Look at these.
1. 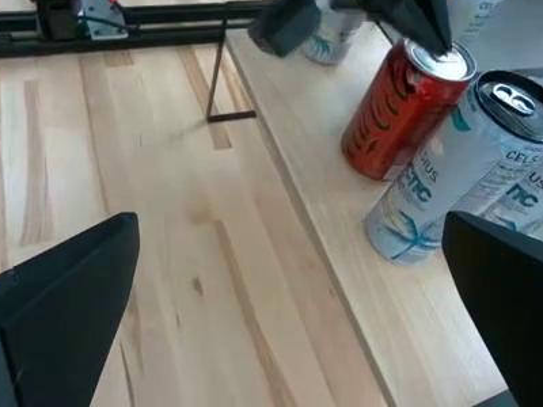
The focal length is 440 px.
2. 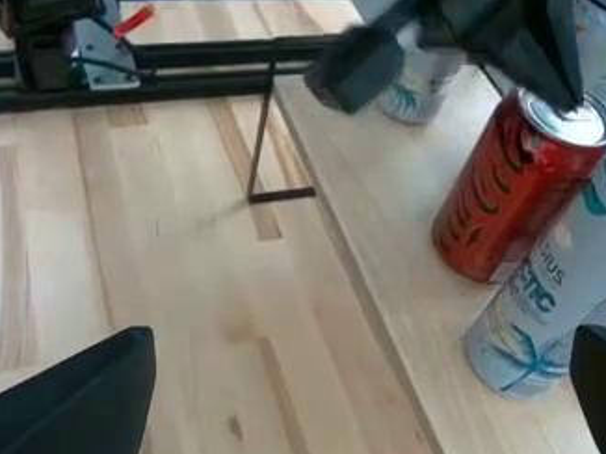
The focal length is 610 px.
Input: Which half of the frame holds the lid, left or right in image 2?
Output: right
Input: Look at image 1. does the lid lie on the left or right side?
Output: right
